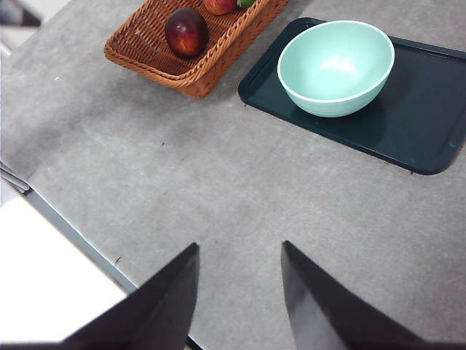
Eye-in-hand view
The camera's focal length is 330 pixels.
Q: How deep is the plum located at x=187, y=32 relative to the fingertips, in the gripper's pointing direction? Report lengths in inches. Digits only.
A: 15.5
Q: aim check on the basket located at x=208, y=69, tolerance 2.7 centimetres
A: Nope.
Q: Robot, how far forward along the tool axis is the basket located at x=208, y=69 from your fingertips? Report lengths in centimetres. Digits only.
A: 32.7
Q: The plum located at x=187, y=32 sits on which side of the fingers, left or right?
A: left
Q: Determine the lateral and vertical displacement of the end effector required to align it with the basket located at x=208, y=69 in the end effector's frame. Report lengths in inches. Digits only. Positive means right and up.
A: -1.5, 1.8
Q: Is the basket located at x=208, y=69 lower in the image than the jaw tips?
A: Nope.
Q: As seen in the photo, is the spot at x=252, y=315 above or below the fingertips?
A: Below.
